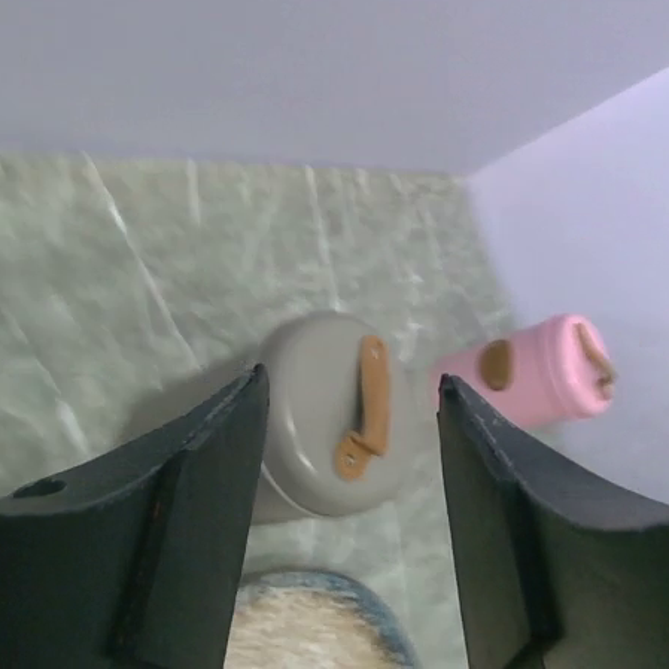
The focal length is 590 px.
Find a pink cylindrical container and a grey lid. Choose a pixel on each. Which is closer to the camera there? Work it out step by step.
Pink cylindrical container: at (544, 374), depth ~ 55.9 cm
Grey lid: at (312, 355), depth ~ 29.1 cm
Comparison: 29.1 < 55.9
Answer: grey lid
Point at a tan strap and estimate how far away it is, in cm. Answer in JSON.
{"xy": [358, 446], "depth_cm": 28.6}
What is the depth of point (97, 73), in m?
0.351
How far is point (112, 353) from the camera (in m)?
0.384
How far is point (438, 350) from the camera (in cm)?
68.4
